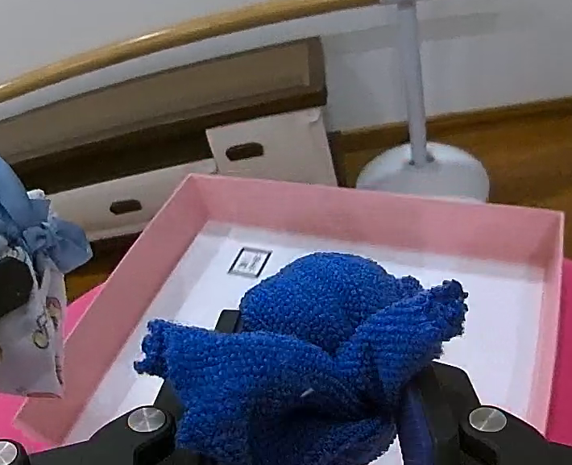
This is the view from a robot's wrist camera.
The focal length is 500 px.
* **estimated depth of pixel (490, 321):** 0.29 m
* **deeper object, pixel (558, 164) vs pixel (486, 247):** pixel (558, 164)
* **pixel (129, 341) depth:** 0.35 m
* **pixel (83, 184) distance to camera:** 1.31 m
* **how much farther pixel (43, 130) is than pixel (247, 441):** 1.27 m
